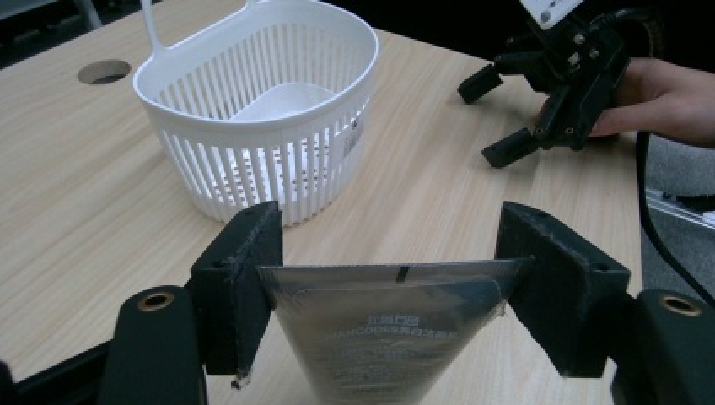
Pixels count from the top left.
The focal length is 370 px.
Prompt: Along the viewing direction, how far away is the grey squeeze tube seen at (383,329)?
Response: The grey squeeze tube seen at (383,329) sits about 7.8cm away.

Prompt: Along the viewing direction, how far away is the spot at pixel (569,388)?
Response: The spot at pixel (569,388) sits about 20.6cm away.

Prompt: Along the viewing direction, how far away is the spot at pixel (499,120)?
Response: The spot at pixel (499,120) sits about 36.8cm away.

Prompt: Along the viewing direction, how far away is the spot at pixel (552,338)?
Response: The spot at pixel (552,338) sits about 7.6cm away.

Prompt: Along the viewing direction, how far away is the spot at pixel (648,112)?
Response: The spot at pixel (648,112) sits about 27.8cm away.

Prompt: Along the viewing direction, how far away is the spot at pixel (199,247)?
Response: The spot at pixel (199,247) sits about 24.9cm away.

